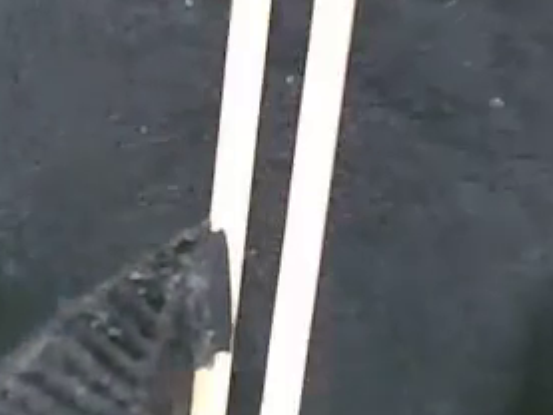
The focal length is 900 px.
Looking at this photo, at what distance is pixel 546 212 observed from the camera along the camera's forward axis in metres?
0.15

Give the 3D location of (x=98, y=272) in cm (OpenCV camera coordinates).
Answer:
(-3.0, 1.1, 15.5)

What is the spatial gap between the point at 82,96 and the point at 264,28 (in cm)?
3.2

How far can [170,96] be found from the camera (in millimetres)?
147

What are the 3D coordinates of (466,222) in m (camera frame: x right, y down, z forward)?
(0.031, 0.002, 0.147)

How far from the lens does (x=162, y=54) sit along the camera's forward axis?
0.15 meters

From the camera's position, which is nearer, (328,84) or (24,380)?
(24,380)

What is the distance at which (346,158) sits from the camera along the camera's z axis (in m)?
0.15

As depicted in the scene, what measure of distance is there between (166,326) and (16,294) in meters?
0.06

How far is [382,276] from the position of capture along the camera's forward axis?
15.1 centimetres

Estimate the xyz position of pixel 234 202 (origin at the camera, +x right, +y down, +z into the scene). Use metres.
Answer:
(-0.007, -0.001, 0.150)

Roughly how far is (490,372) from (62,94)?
8.4 centimetres

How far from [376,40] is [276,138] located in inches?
0.89

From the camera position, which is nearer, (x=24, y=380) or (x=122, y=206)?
(x=24, y=380)

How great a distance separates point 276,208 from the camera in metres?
0.15

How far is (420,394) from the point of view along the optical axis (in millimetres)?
155

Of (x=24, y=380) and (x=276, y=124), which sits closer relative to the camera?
(x=24, y=380)

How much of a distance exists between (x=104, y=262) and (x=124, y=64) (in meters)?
0.03

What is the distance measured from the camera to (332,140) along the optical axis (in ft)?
0.48

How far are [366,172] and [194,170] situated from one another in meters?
0.03

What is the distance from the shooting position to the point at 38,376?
0.10m
